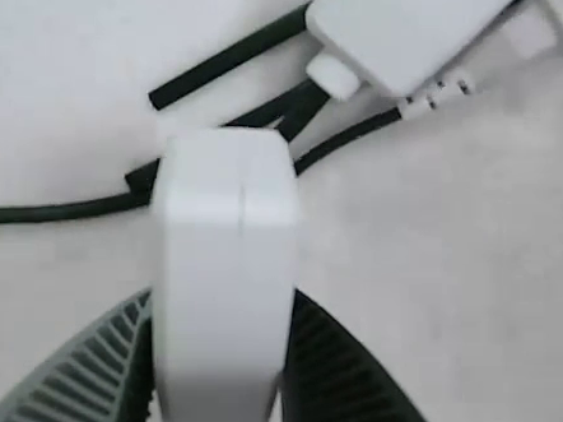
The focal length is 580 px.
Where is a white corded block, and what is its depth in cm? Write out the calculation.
Pixel: (224, 208)
Opposite edges: (154, 284), (293, 284)
Apparent span = 293 - 154 = 139 px
True span ~ 2.2 cm
Depth = focal length * true span / apparent span = 580 * 2.2 / 139 = 9.2 cm
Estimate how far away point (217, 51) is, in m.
0.121
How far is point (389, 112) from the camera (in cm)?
12.3
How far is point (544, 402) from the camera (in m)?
0.151
